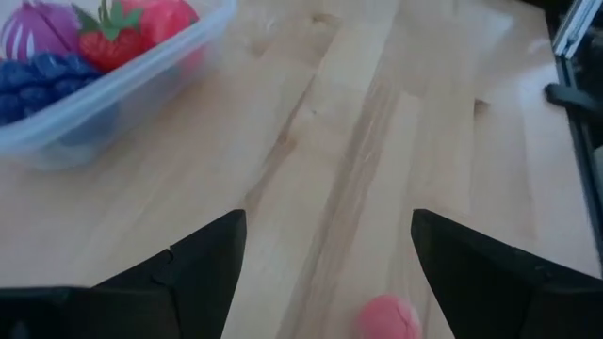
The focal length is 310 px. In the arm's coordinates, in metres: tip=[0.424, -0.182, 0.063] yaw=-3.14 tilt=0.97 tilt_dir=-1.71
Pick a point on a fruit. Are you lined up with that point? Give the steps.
Fruit: pixel (391, 318)
Going straight down, the gripper lands at: (298, 277)
Error right in the picture ≈ 0.046 m
Error up in the picture ≈ -0.021 m
Picture right, in the arm's axes = (cos(yaw), sin(yaw)) = (cos(-3.14), sin(-3.14)) = (-1.000, -0.002)
Picture up, in the arm's axes = (-sin(yaw), cos(yaw)) = (0.002, -1.000)
Move = error right · picture right + error up · picture up = 0.046 · (-1.000, -0.002) + (-0.021) · (0.002, -1.000) = (-0.046, 0.021) m
New position = tip + move = (0.424, -0.182) + (-0.046, 0.021) = (0.378, -0.161) m
Distance to move = √((-0.046)² + 0.021²) = 0.051 m
Lined up (within 0.02 m)? 0.051 ≥ 0.02, so no
